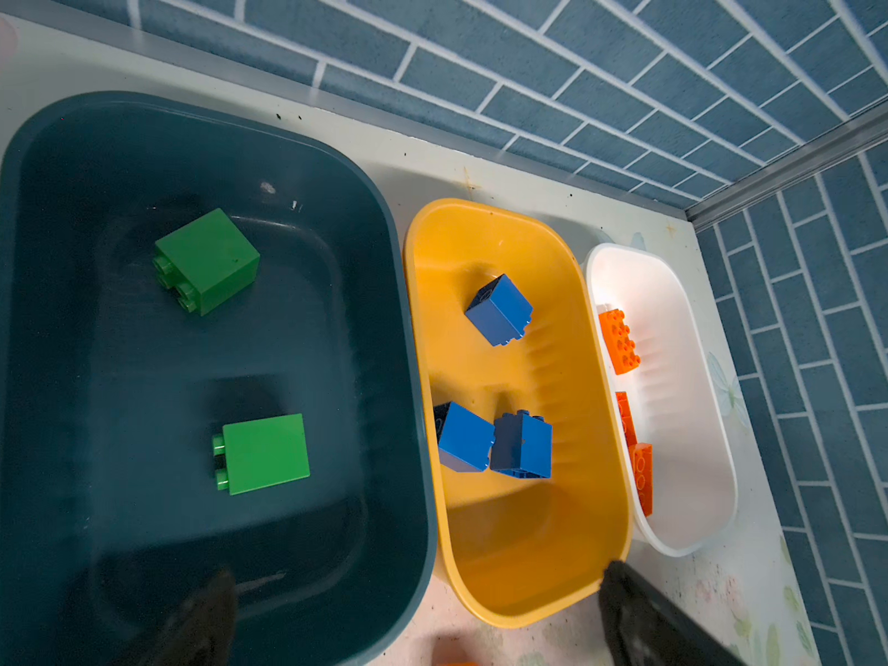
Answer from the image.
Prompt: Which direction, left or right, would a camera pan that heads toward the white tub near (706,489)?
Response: right

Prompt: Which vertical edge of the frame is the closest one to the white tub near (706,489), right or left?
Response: right

